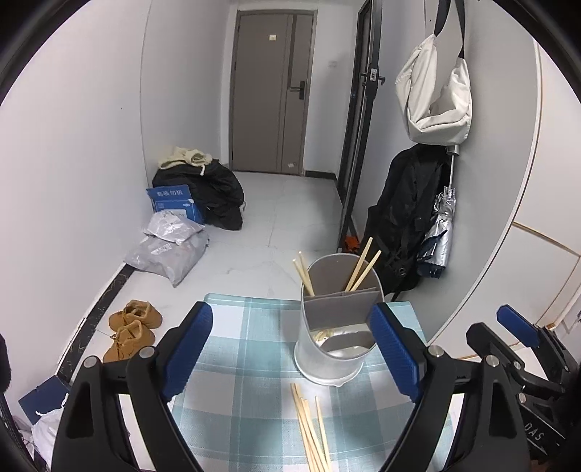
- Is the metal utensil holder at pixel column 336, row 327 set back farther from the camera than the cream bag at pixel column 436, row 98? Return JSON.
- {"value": false}
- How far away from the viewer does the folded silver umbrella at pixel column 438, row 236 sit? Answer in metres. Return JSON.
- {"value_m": 0.439}
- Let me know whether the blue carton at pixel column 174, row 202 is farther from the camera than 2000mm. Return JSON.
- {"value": false}
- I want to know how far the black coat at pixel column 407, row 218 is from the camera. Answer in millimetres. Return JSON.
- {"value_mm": 484}
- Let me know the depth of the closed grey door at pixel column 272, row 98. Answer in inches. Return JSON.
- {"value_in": 78.6}
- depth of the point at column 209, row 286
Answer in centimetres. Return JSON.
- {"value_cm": 101.2}
